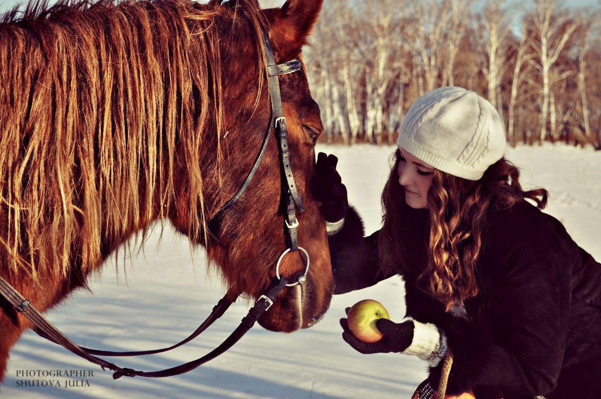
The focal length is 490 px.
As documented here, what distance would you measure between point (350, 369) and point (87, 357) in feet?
7.02

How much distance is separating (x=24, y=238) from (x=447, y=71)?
27.7 metres

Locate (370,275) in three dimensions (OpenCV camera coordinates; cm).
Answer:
(33, 35, 231)

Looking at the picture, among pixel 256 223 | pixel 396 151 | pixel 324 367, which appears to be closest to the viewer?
pixel 256 223

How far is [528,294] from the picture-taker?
1.62 m

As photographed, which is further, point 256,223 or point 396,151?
point 396,151

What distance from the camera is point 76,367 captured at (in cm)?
338

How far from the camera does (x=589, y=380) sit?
1752 mm

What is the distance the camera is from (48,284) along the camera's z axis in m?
1.43

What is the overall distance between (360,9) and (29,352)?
27569 mm

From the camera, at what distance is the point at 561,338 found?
1623 millimetres

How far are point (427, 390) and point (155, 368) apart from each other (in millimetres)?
2090

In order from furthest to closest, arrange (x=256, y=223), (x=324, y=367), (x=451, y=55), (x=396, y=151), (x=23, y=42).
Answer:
(x=451, y=55)
(x=324, y=367)
(x=396, y=151)
(x=256, y=223)
(x=23, y=42)

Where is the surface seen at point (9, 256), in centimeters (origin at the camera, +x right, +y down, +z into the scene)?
(-79, 15, 133)

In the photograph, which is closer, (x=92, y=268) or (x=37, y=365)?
(x=92, y=268)

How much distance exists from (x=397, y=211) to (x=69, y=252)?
1301 millimetres

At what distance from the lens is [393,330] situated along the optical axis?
5.40ft

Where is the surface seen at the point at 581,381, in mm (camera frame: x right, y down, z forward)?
(1007, 654, 1767)

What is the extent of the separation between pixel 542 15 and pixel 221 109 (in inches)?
1147

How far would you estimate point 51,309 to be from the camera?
1.55m

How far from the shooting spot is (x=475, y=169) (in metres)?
1.78

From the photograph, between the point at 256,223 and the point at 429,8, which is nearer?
the point at 256,223

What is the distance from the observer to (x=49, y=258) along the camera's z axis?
4.54 feet
